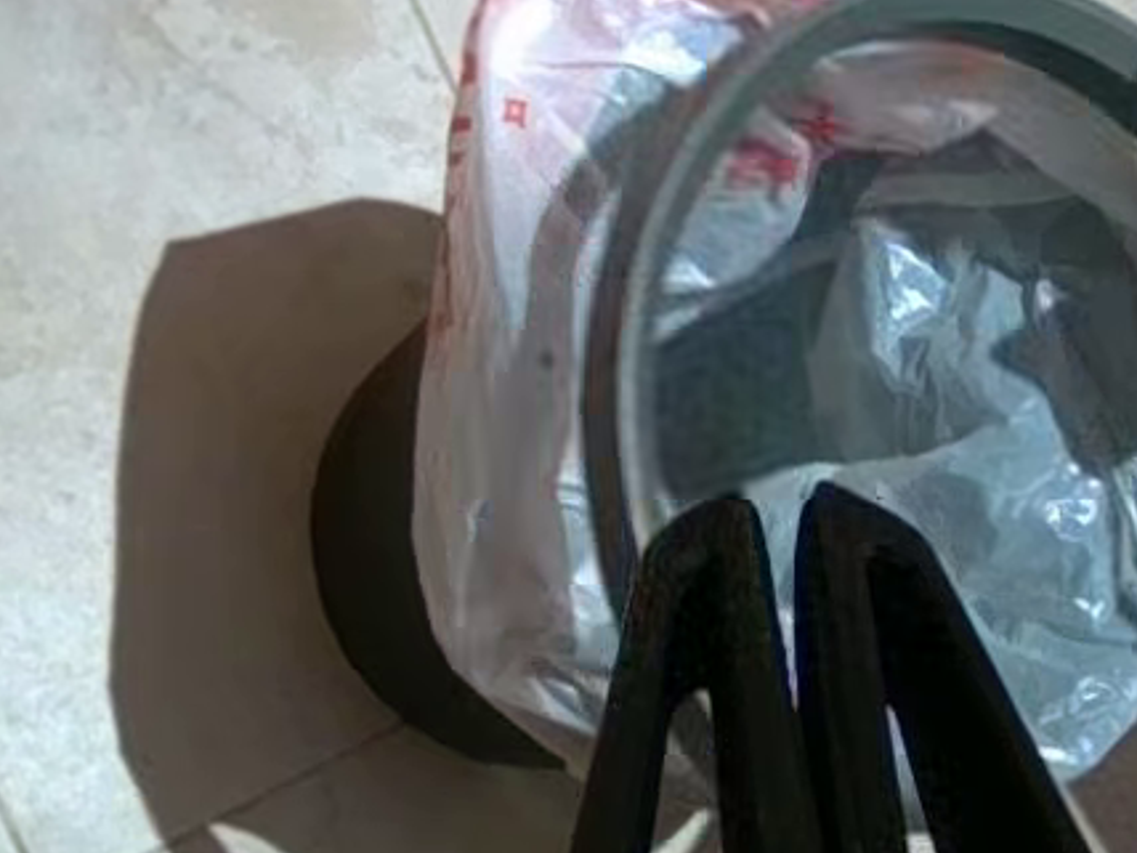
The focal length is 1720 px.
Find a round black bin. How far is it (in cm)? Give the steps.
Location: (367, 567)
Edges: (348, 397), (463, 756)
Size in the image = √((463 - 348)² + (756 - 397)²) = 377 px
True size ≈ 15.6 cm
Distance from the camera = focal length × true size / size in the image = 1720 × 15.6 / 377 = 71.2 cm
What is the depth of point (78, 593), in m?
0.67
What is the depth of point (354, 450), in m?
0.69
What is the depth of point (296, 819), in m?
0.70
